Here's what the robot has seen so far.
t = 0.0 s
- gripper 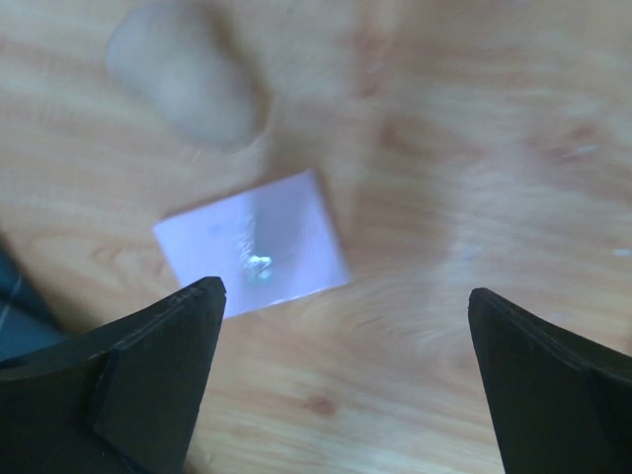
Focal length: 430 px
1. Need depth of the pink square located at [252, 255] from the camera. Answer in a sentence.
It's roughly 19.4cm from the lens.
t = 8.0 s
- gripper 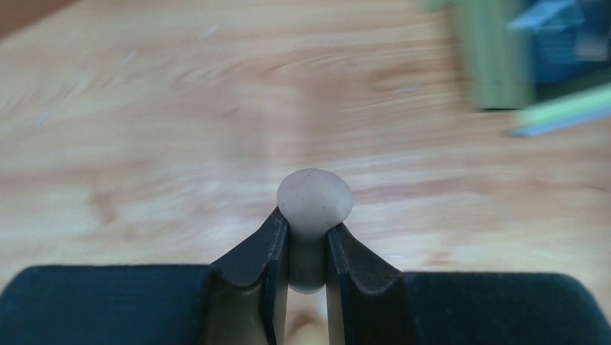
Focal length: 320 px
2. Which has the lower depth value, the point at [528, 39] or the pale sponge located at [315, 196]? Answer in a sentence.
The pale sponge located at [315, 196] is nearer.
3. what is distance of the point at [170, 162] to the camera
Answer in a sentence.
I'd say 26.0cm.
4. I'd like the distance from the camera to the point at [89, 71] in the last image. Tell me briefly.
About 25.1cm.
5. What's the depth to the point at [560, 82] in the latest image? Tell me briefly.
21.8cm from the camera.
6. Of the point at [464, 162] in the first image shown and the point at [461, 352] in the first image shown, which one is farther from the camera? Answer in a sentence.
I'd go with the point at [461, 352] in the first image shown.
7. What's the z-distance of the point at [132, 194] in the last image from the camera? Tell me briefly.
26.1cm.
